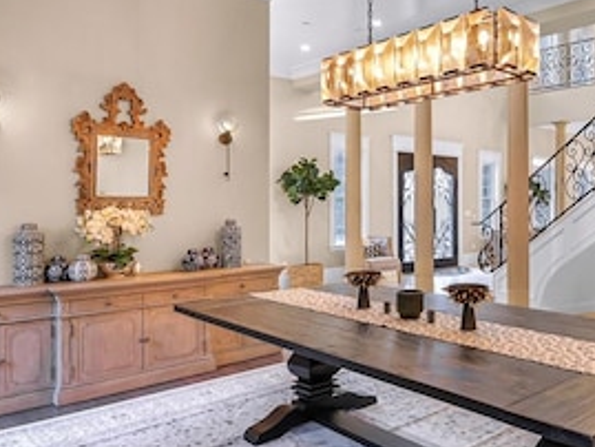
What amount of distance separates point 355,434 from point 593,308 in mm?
4348

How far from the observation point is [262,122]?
554 centimetres

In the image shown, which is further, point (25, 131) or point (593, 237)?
point (593, 237)

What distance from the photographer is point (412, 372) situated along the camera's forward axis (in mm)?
2144

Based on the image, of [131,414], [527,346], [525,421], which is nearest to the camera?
[525,421]

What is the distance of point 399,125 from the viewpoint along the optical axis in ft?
33.7

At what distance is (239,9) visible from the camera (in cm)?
538

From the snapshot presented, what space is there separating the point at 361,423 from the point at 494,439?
73cm

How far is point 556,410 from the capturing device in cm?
168

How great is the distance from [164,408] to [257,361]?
3.54ft

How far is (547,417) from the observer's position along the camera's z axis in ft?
5.38

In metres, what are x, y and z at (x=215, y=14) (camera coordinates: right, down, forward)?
(-0.64, -1.80, 5.28)

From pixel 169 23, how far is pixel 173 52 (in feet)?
0.75

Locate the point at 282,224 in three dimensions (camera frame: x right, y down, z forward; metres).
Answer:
(-0.13, 0.00, 9.39)

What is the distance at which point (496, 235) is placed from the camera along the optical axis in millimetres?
8024

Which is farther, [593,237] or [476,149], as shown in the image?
[476,149]

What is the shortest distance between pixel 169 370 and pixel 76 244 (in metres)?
1.14

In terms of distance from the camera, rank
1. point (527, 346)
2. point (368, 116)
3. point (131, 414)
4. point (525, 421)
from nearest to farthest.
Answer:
1. point (525, 421)
2. point (527, 346)
3. point (131, 414)
4. point (368, 116)

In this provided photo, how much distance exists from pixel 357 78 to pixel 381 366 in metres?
1.79

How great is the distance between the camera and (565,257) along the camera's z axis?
19.3 feet

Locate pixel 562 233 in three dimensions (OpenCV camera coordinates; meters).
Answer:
(2.87, 0.13, 5.87)

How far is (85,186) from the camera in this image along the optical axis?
4830mm

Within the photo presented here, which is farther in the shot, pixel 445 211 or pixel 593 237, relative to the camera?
pixel 445 211
